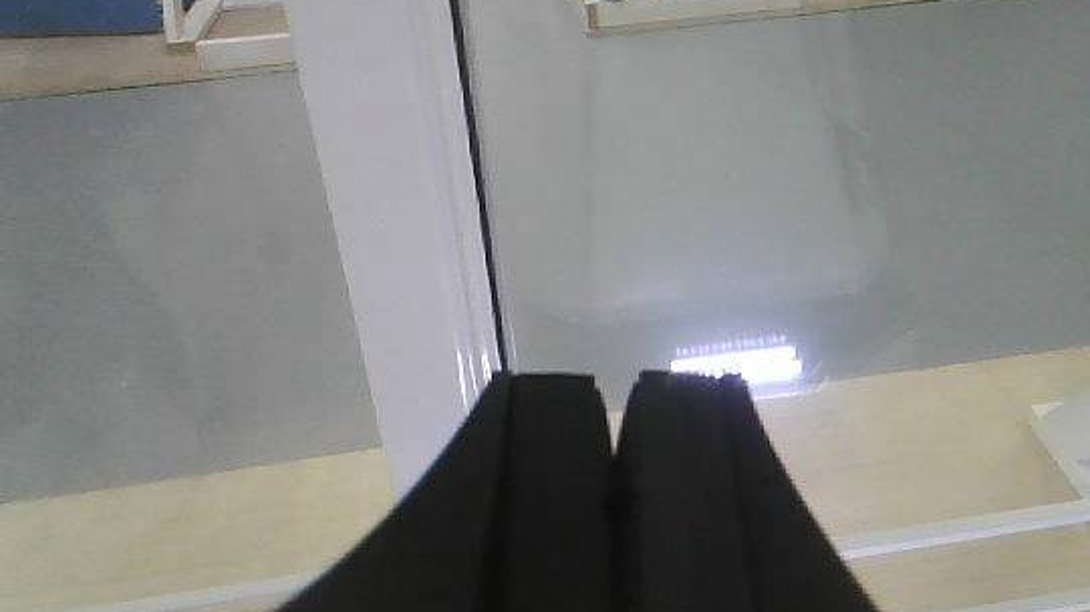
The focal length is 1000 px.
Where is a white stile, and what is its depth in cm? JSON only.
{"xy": [371, 151], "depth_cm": 52.5}
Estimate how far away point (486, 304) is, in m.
0.58
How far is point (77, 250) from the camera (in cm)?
56.3
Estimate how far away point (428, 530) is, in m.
0.09
